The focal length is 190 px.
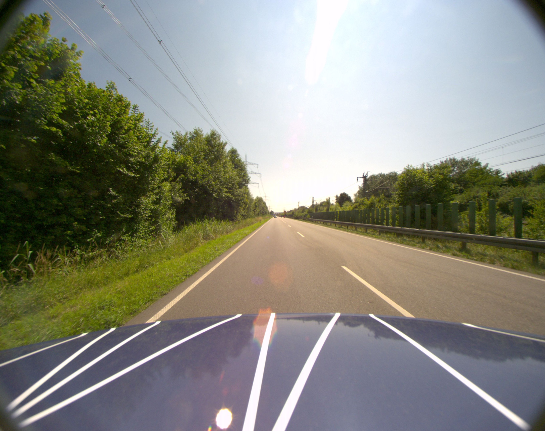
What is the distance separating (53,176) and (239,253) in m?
6.66

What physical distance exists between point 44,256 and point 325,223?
27.5 m

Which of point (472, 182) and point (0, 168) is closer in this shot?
point (0, 168)

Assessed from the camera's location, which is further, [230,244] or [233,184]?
[233,184]

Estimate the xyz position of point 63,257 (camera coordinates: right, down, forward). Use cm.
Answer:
(-582, 111, 530)

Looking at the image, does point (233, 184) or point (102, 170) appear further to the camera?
point (233, 184)

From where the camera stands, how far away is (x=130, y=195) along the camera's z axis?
8.69m

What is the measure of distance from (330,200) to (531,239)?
110 feet

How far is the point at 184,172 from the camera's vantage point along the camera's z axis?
15482 millimetres

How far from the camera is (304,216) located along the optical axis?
64.1m

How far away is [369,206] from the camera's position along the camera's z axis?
69.7 ft

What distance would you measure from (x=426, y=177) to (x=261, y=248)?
1265 centimetres

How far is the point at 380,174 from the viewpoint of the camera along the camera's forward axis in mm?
78919

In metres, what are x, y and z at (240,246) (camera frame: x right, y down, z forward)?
(-1.82, 1.59, 10.59)

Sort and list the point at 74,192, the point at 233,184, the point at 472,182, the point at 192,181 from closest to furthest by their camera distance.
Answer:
the point at 74,192 → the point at 192,181 → the point at 233,184 → the point at 472,182

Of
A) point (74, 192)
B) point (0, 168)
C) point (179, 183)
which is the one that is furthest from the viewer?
point (179, 183)

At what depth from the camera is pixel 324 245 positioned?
34.2ft

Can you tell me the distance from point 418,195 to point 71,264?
58.8ft

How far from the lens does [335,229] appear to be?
20.5 metres

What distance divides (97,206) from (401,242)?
13401 mm

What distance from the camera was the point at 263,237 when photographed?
14.3 m

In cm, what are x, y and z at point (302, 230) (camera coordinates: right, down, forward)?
(305, 133, 2048)

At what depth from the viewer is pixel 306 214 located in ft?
195
